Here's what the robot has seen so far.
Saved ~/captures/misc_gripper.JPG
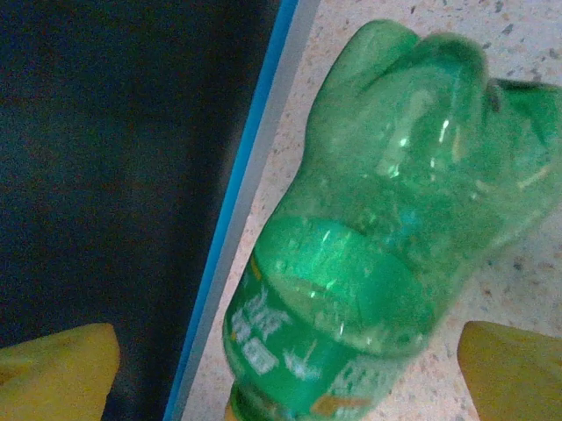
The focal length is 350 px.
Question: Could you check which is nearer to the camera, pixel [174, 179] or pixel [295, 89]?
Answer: pixel [295, 89]

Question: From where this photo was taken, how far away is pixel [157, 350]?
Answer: 26.4cm

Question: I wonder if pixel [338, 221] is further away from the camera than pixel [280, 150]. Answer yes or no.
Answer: no

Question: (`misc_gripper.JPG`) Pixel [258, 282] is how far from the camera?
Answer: 9.7cm

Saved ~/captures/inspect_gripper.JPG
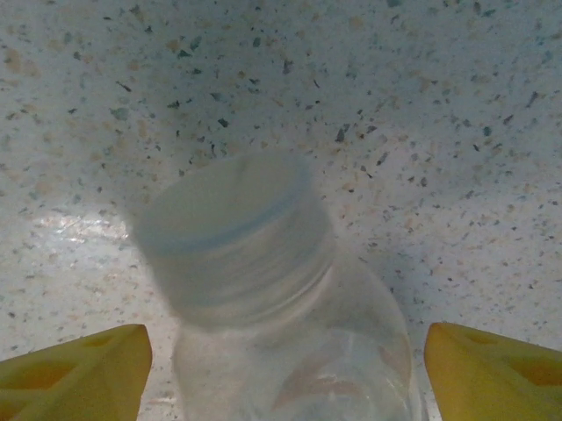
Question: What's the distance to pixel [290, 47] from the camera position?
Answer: 8.9cm

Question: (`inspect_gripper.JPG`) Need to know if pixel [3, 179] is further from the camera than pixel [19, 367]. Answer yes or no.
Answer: yes

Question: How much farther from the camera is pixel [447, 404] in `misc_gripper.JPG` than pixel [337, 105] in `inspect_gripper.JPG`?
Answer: 2.4cm

